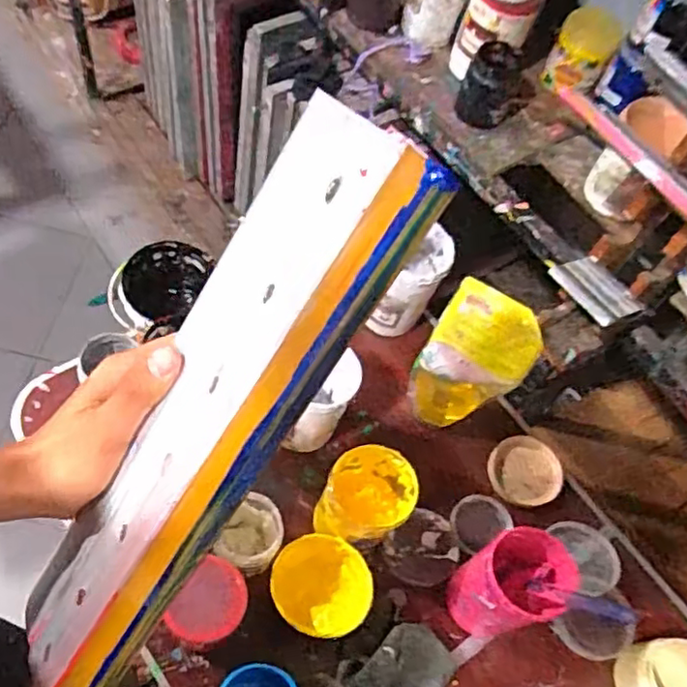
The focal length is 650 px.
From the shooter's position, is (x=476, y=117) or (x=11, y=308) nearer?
(x=476, y=117)

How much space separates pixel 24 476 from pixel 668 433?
1.578 m

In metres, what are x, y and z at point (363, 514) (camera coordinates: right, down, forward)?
(0.022, 0.211, 0.783)

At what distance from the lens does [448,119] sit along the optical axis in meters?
1.105

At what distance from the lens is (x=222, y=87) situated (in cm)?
158.3

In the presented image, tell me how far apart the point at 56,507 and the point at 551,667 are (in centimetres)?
66.3

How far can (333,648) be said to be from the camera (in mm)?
721

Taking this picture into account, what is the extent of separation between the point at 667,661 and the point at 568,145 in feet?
2.467

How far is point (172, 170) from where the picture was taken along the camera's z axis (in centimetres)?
183.4

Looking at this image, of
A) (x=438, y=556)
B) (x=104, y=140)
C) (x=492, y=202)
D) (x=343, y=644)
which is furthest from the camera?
(x=104, y=140)

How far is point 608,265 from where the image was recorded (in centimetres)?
89.6

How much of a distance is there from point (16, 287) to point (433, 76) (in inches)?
47.11

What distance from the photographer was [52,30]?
81.14 inches

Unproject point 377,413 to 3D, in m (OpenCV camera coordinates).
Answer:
(0.045, 0.103, 0.921)

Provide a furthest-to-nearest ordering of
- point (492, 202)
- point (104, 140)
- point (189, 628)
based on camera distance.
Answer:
point (104, 140)
point (492, 202)
point (189, 628)

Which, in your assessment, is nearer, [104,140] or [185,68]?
[185,68]

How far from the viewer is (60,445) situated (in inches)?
12.80

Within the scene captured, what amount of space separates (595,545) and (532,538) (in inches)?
7.47

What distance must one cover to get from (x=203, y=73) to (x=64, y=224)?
57.5 cm

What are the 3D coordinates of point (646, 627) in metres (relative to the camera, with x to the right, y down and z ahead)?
(0.372, 0.354, 0.808)

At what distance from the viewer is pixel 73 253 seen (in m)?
1.785

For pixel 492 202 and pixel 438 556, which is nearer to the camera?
pixel 438 556

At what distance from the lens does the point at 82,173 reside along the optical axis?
1.797 m
